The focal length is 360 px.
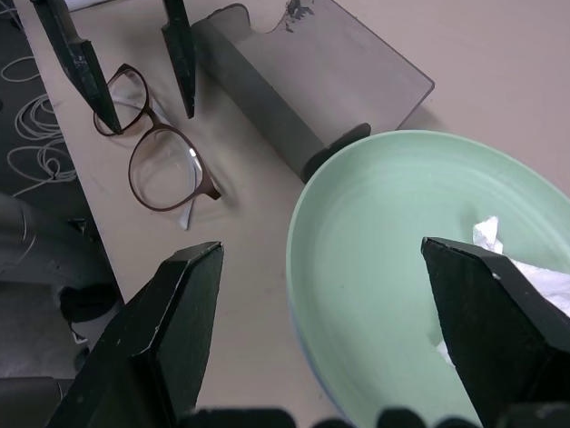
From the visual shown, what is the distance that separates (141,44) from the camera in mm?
303

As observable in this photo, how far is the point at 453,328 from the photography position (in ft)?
0.280

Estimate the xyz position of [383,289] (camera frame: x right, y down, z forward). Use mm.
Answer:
(54, 42, 198)

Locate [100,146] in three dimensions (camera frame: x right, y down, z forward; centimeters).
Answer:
(-12.6, -4.6, 24.3)

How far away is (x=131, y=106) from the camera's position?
264mm

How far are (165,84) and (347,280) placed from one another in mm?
205

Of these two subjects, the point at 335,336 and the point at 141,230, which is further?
the point at 141,230

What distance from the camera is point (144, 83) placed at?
0.818 ft

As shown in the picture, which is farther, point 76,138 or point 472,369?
point 76,138

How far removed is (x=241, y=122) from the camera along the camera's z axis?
262 mm

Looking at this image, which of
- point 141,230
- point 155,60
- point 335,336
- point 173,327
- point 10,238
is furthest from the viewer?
point 10,238

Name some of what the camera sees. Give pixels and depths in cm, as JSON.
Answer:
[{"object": "grey case", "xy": [295, 74], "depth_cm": 30.2}]

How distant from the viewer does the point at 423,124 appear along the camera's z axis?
288 mm

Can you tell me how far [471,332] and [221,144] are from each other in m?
0.207

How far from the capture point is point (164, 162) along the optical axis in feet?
0.791

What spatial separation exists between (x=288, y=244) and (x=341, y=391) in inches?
2.81

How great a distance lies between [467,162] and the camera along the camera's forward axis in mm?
239

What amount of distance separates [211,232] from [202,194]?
2.8 centimetres
